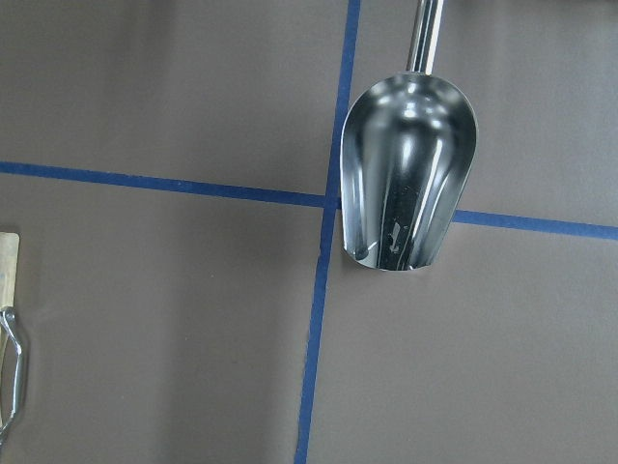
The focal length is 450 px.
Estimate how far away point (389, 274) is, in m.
0.361
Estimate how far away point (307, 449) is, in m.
0.361
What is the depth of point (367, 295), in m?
0.362
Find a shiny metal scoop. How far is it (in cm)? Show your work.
Position in the image: (411, 184)
Edges: (408, 52), (408, 270)
Apparent size = 270 - 52 = 218 px
Real size ~ 16.1 cm
Distance from the camera = focal length * real size / apparent size = 450 * 16.1 / 218 = 33.2 cm
